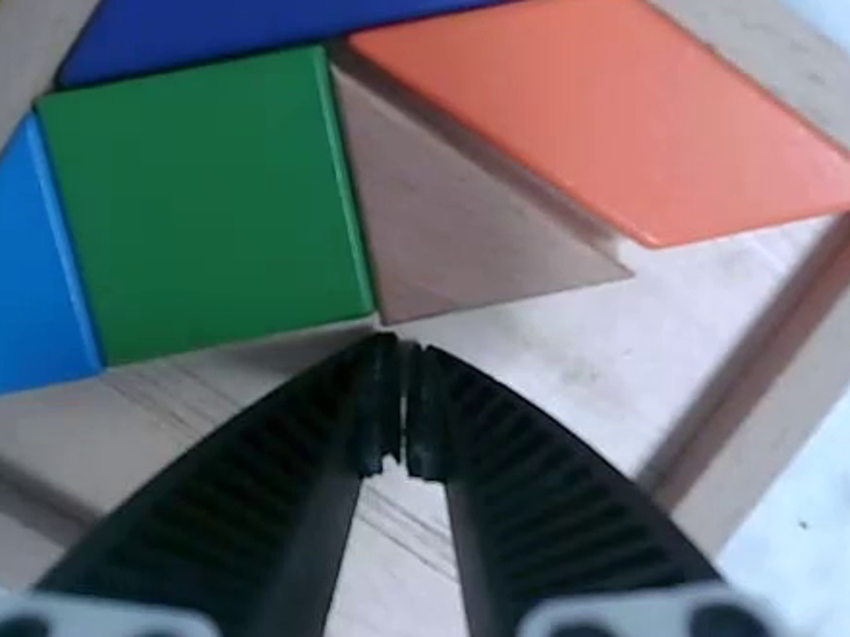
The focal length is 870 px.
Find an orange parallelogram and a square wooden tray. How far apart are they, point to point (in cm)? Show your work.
Orange parallelogram: at (613, 112), depth ≈ 11.3 cm
Square wooden tray: at (825, 346), depth ≈ 12.2 cm
Offset in the image plane ≈ 4.4 cm
Depth offset = 12.2 - 11.3 = 0.9 cm
Straight-line distance = √(offset in the image plane² + depth offset²) = √(4.4² + 0.9²) = 4.5 cm
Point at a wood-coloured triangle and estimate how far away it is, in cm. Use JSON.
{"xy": [439, 230], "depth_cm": 11.3}
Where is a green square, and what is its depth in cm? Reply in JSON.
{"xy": [198, 199], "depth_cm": 11.1}
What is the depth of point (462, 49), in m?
0.110
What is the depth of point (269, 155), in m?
0.110
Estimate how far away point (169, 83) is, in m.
0.108
